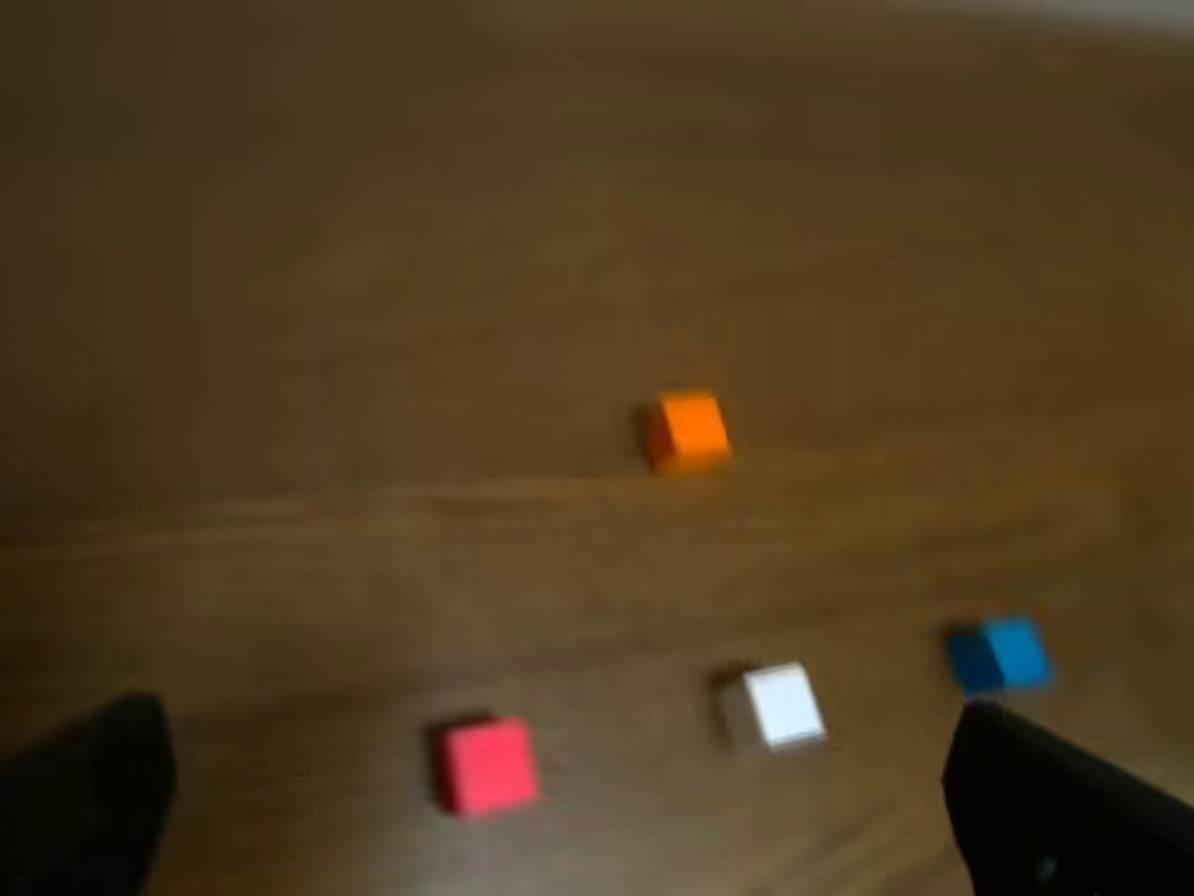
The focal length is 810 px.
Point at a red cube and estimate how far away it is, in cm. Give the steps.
Position in the image: (493, 780)
Endpoints: (479, 722), (496, 810)
Size in the image = √((496 − 479)² + (810 − 722)²) = 90 px
Actual size ≈ 3.0 cm
Depth = focal length × actual size / size in the image = 810 × 3.0 / 90 = 27.0 cm
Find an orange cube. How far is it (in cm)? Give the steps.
Position in the image: (685, 439)
Endpoints: (689, 392), (689, 474)
Size in the image = 474 − 392 = 82 px
Actual size ≈ 3.8 cm
Depth = focal length × actual size / size in the image = 810 × 3.8 / 82 = 37.5 cm
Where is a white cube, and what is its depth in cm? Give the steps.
Position in the image: (769, 700)
Endpoints: (729, 720), (814, 699)
Size in the image = √((814 − 729)² + (720 − 699)²) = 88 px
Actual size ≈ 3.3 cm
Depth = focal length × actual size / size in the image = 810 × 3.3 / 88 = 30.4 cm
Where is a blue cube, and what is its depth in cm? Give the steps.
Position in the image: (996, 650)
Endpoints: (951, 666), (1043, 647)
Size in the image = √((1043 − 951)² + (666 − 647)²) = 94 px
Actual size ≈ 4.1 cm
Depth = focal length × actual size / size in the image = 810 × 4.1 / 94 = 35.3 cm
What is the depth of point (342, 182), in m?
0.407
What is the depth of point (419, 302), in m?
0.385
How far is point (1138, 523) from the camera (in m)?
0.447
